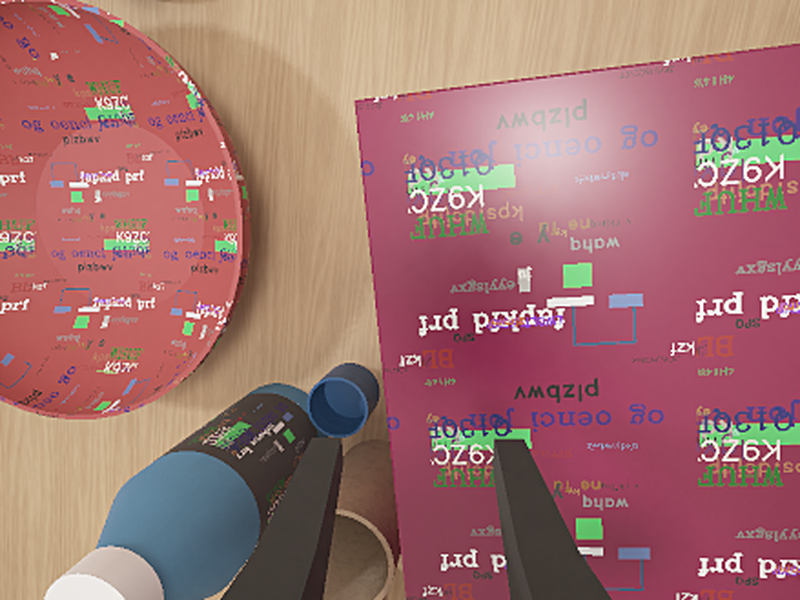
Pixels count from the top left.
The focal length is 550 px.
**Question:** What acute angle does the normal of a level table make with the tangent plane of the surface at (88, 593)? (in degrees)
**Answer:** 90 deg

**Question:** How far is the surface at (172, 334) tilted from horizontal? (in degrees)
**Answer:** 35 deg

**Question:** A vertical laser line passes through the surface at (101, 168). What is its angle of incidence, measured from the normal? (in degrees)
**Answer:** 0 deg

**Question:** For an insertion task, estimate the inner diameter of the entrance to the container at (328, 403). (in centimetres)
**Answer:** 2.8 centimeters

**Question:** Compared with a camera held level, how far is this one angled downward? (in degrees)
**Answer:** 75 deg

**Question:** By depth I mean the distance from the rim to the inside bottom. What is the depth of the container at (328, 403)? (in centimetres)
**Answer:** 2.2 centimeters

